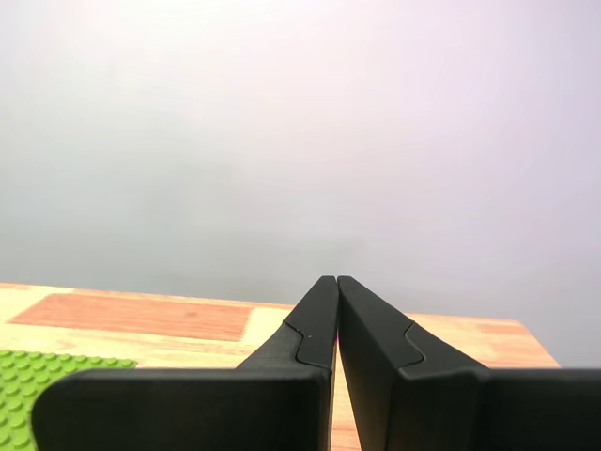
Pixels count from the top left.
Tell me the distance between the camera and the point at <265, 104>. Round it.
37 inches
Tell me the distance between the camera and the point at <569, 349>. Round it.
42 inches
Tell me the distance between the camera and the point at <562, 77>. Round it.
34 inches
Tell me the distance between the camera and the point at <458, 82>. Round it.
35 inches
Tell me the distance between the camera and the point at <287, 311>. Round it.
20 inches
